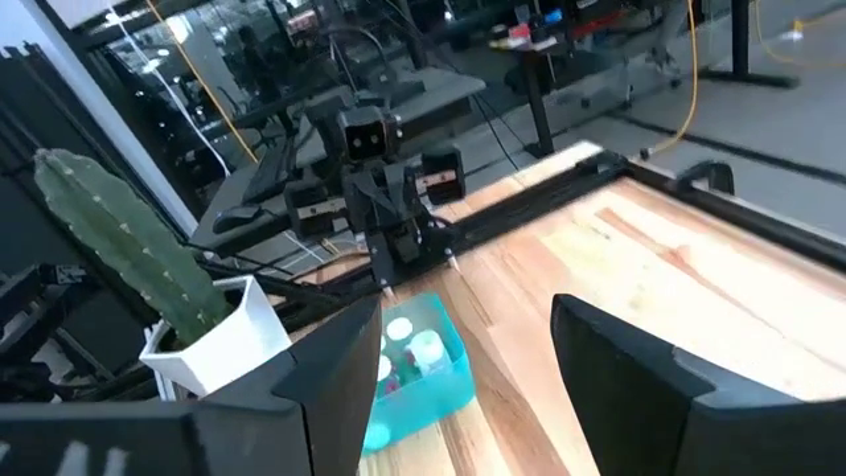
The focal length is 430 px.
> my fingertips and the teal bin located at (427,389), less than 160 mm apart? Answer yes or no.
No.
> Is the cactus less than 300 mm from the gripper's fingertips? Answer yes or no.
No.
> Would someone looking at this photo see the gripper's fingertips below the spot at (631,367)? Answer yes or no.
No.
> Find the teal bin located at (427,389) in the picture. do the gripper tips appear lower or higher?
Higher.
